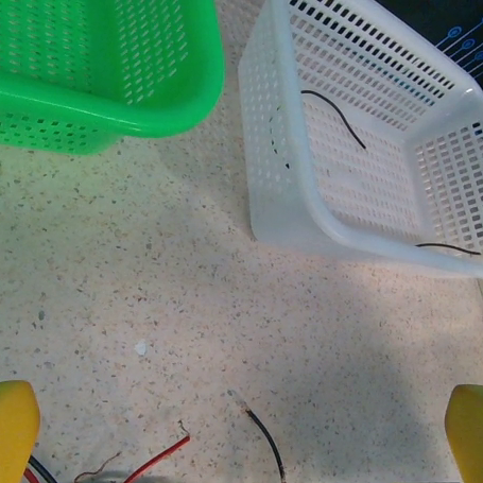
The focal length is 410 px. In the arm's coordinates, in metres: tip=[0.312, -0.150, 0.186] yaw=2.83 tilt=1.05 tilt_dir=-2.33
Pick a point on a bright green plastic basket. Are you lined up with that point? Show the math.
Bright green plastic basket: pixel (26, 55)
Going straight down, the gripper lands at: (50, 423)
Offset right in the picture: about -0.061 m
Offset up in the picture: about 0.228 m
Picture right, in the arm's axes = (cos(yaw), sin(yaw)) = (cos(2.83), sin(2.83)) = (-0.952, 0.307)
Picture up, in the arm's axes = (-sin(yaw), cos(yaw)) = (-0.307, -0.952)
Move = offset right * picture right + offset up * picture up = -0.061 * (-0.952, 0.307) + 0.228 * (-0.307, -0.952) = (-0.012, -0.236) m
Goal = tip + move = (0.312, -0.150) + (-0.012, -0.236) = (0.300, -0.386) m
Length of the move = sqrt((-0.012)^2 + (-0.236)^2) = 0.236 m
Lined up (within 0.02 m)? 0.236 >= 0.02, so no
